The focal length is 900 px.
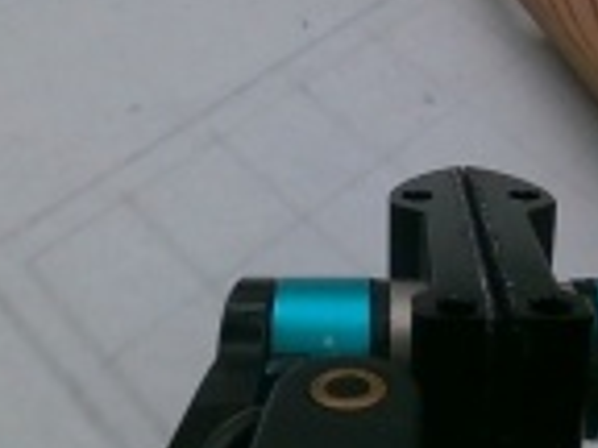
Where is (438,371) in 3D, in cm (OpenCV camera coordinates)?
(1.2, 1.3, 7.9)

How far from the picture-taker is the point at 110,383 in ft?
0.45

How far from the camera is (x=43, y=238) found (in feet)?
0.51

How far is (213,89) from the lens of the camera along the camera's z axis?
173 millimetres

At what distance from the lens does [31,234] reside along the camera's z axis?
0.508ft

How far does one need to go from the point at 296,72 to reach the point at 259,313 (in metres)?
0.10

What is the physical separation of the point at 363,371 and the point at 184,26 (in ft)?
0.41

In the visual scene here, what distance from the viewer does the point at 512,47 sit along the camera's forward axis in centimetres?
17.6

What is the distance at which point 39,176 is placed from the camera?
0.16m

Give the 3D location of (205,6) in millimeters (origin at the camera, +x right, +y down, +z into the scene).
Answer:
(-19, -45, 186)

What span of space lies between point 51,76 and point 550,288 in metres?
0.12

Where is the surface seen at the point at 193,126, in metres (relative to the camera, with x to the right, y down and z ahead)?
(-0.019, -0.018, 0.167)

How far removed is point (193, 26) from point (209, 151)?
0.109 feet

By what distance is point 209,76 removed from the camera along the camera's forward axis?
175mm

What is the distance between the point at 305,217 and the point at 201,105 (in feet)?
0.11

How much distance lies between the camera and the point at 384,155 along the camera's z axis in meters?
0.16

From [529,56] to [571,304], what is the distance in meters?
0.11

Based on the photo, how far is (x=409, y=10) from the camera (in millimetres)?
184
